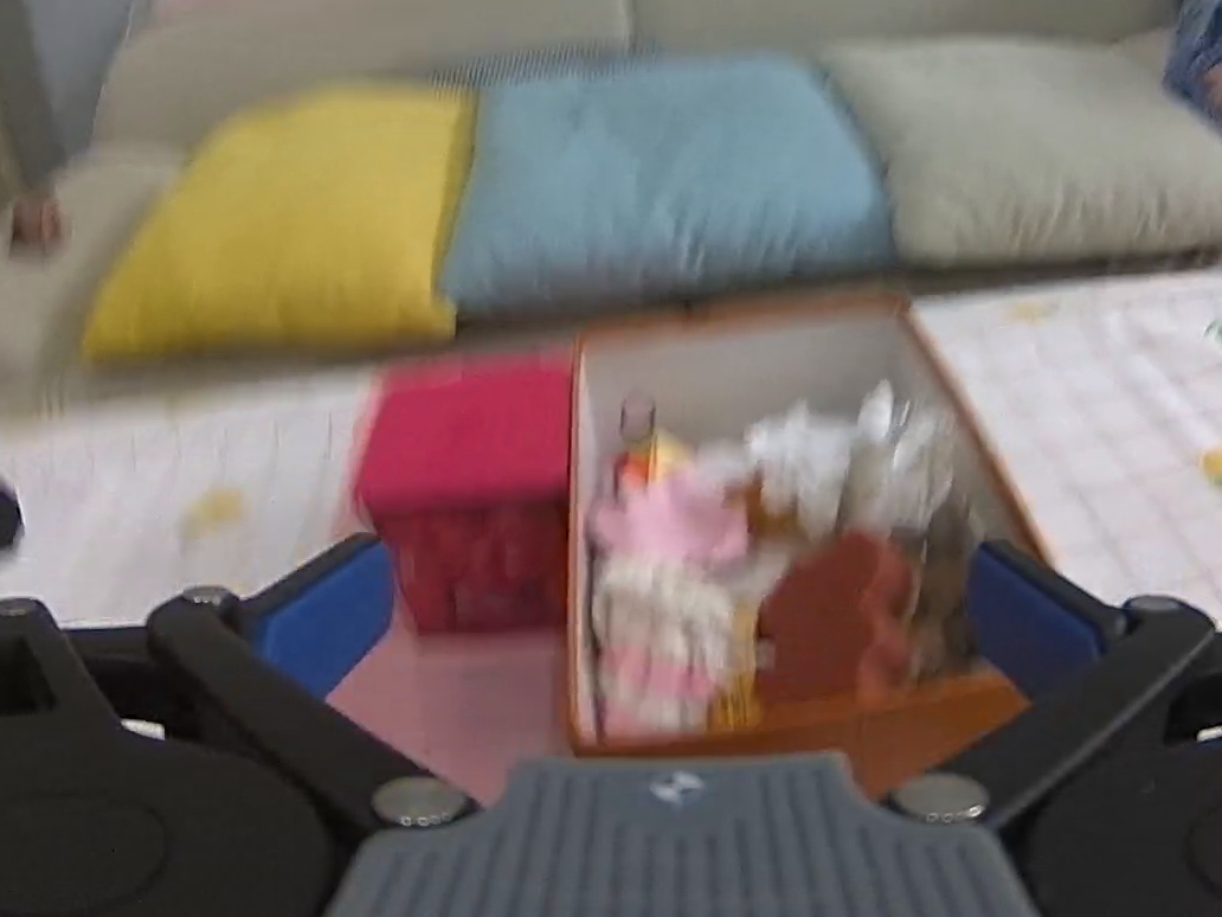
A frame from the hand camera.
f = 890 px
Accounting for perspective, the smaller of the blue cushion near column 651, row 180 and the red box near column 461, row 480 is the red box.
The photo shows the red box near column 461, row 480, relative to the blue cushion near column 651, row 180, on the left.
The way the blue cushion near column 651, row 180 must go, vertically in the frame, to land at the red box near column 461, row 480 is down.
